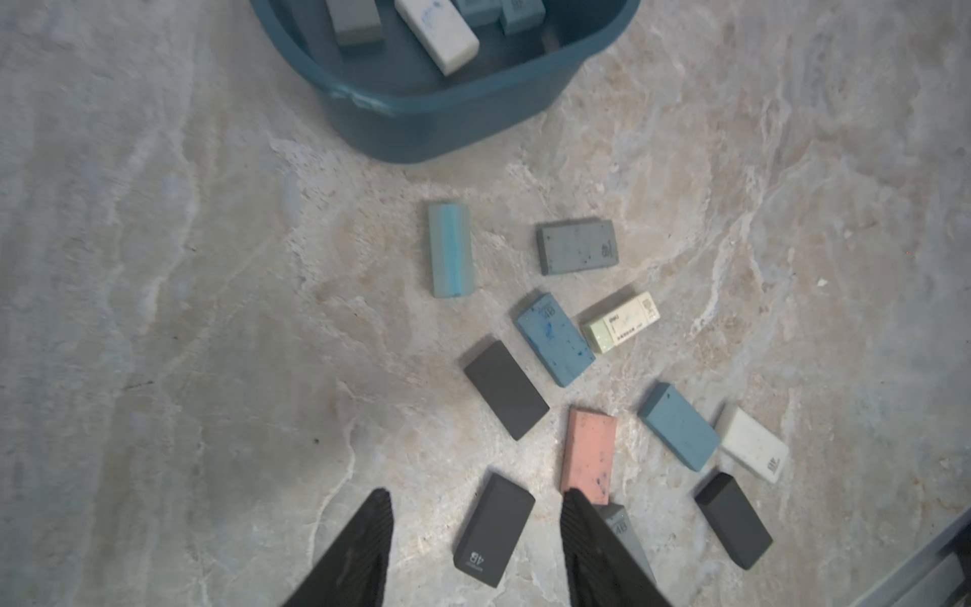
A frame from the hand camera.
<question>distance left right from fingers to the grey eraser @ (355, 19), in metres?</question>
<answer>Something like 0.063 m to the left.</answer>
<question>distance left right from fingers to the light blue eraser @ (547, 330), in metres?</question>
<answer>Something like 0.038 m to the right.</answer>
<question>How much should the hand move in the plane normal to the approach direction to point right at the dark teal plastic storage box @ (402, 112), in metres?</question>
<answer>It's 0.027 m to the left and 0.091 m up.</answer>
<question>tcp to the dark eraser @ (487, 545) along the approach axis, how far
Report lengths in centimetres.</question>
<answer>About 4.1 cm, forward only.</answer>
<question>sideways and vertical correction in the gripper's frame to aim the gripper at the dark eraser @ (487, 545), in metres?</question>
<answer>In the tool frame, pointing the fingers straight at the dark eraser @ (487, 545) calls for a shift of 0.004 m to the right and 0.090 m down.</answer>
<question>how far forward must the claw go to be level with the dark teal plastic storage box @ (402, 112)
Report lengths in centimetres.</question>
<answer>About 7.6 cm along the axis.</answer>
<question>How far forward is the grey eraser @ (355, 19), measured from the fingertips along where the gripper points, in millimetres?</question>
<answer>I'd say 156 mm.</answer>
